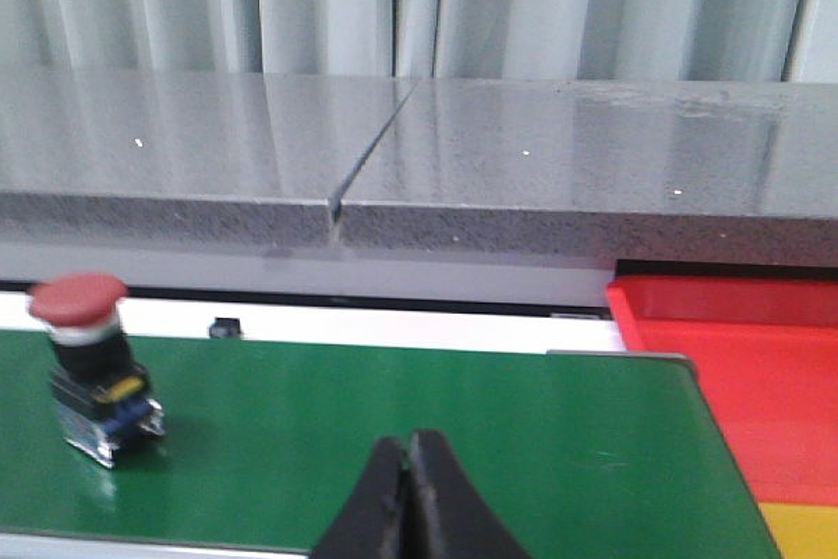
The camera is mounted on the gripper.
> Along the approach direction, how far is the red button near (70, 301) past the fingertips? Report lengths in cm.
15.4 centimeters
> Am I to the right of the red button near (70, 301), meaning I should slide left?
yep
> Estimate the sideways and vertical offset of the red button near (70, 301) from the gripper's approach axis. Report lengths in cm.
left 13.4 centimeters, down 2.4 centimeters
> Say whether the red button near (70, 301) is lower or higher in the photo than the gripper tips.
higher
